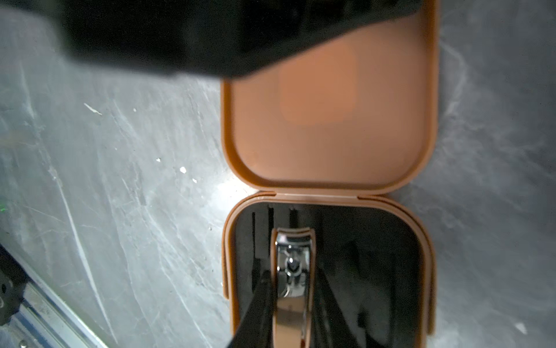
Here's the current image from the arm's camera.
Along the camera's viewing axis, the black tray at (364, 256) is 3.9 inches out.
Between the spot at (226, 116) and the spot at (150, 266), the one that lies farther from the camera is the spot at (150, 266).
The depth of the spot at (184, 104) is 5.1 inches.
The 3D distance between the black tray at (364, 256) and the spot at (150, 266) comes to 6.4 inches.
